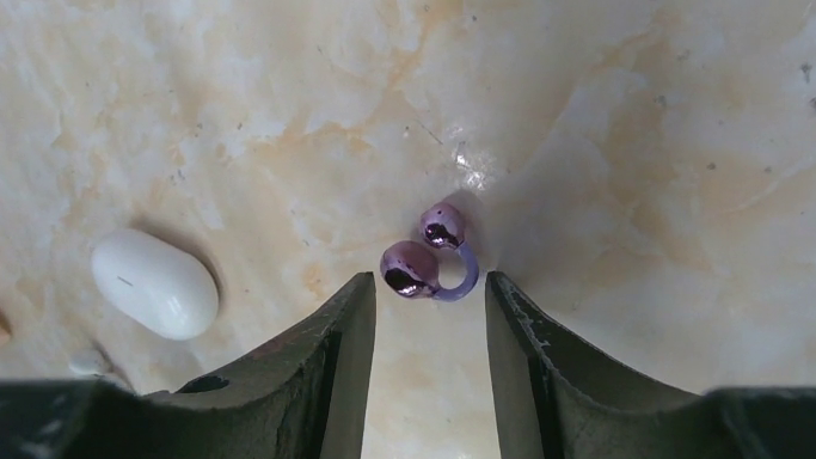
For this image, determine the depth of the purple earbud located at <408, 261>. (in centimeters) No need to be exact.

Approximately 14 centimeters.

